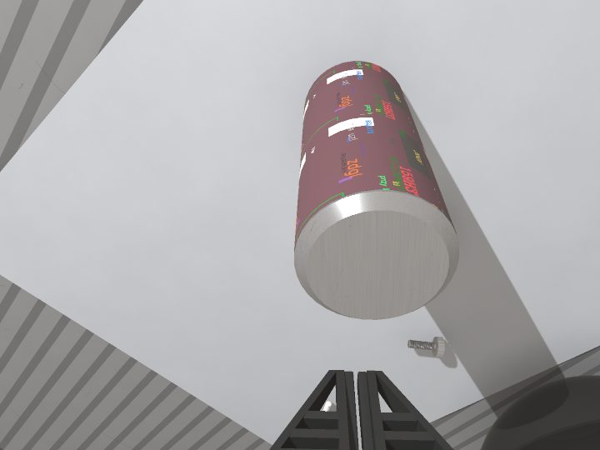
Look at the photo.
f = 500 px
Prompt: Measure the bolt near (432, 346) to the bowl near (551, 417), straight line. Report lengths in metres. Round it.
Response: 0.09 metres

Prompt: Measure the spot at (21, 281) to the can near (368, 200), straight line. Report lengths in metres. Round it.
Response: 0.30 metres

Prompt: Measure the spot at (241, 169) to the spot at (390, 239), straight line. Report lengths in metres. Round it.
Response: 0.16 metres

Prompt: Measure the spot at (23, 127) to the spot at (84, 57), straight line. Report lengths in metres. Round it.
Response: 0.06 metres

Prompt: Measure the spot at (6, 82) to the spot at (484, 61), straight line. Report lengths in metres. Round it.
Response: 0.25 metres

Prompt: How far into the scene is the bowl near (551, 417), counting from the camera (metres)? Round it.
Response: 0.33 metres

